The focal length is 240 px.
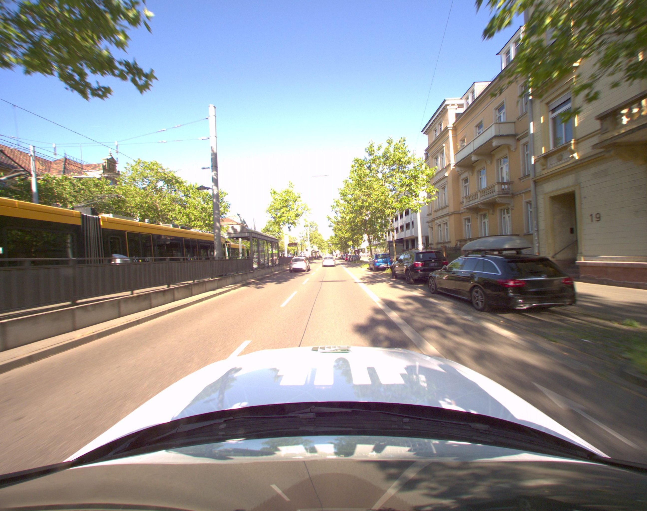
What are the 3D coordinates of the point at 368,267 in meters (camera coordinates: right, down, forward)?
(4.42, 1.48, 26.32)

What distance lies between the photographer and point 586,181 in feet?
29.6

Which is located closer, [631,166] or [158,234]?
[631,166]

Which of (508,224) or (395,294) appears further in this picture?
(508,224)

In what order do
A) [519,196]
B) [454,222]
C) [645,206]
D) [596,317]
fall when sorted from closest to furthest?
[596,317], [645,206], [519,196], [454,222]

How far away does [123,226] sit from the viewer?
34.7 ft

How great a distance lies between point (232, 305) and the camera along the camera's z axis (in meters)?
7.61

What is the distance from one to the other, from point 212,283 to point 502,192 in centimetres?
1991

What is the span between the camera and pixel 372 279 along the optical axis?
1457 centimetres

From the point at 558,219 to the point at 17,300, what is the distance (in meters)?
16.8

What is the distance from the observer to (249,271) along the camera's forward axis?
1531cm

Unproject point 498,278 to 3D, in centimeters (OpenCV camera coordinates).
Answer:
(397, 55, 563)

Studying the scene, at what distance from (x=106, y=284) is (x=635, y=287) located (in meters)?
14.9

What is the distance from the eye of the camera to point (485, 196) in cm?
1933

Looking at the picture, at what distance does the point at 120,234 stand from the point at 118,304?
6343 mm

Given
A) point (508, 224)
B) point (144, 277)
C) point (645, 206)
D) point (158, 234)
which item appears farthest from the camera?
point (508, 224)

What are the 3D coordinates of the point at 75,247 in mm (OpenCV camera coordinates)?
(-8890, -239, 8519)

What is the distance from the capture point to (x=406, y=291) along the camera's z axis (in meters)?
9.80

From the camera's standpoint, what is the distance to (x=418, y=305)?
6.98m

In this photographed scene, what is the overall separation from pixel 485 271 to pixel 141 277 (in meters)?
9.17

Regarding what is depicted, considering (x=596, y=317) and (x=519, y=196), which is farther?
(x=519, y=196)

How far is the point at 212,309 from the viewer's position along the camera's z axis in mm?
7105

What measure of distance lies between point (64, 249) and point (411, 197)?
17.5m
